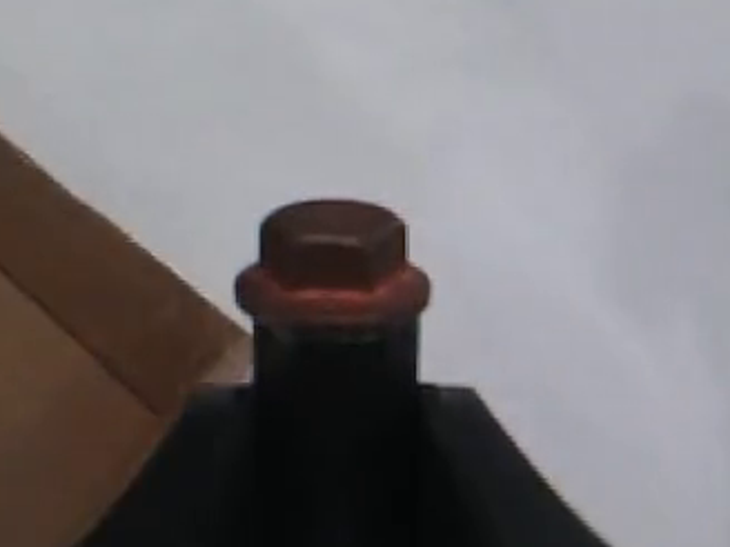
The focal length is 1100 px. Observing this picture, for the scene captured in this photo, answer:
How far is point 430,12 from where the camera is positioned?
1.436 ft

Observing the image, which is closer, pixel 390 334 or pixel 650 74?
pixel 390 334

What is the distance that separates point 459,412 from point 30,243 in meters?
0.180

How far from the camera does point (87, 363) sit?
278 millimetres

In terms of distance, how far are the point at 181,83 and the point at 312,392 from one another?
0.261 m

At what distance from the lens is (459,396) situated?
0.373 feet

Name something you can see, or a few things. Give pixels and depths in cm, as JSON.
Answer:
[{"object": "sleeved bolt", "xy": [332, 334], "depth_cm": 10.2}]

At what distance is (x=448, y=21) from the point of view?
17.36 inches

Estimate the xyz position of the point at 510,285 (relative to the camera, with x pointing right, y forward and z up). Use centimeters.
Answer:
(5.0, 37.9, -0.4)

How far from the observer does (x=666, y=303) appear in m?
0.417

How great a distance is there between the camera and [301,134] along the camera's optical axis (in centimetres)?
36.5

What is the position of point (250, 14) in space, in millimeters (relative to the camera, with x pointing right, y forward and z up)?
(-41, 382, 92)

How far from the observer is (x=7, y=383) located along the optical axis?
0.269 metres

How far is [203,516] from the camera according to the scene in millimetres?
90

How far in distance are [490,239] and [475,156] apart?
0.120 ft

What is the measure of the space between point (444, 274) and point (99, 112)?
12.4 centimetres

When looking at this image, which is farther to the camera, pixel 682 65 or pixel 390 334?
pixel 682 65
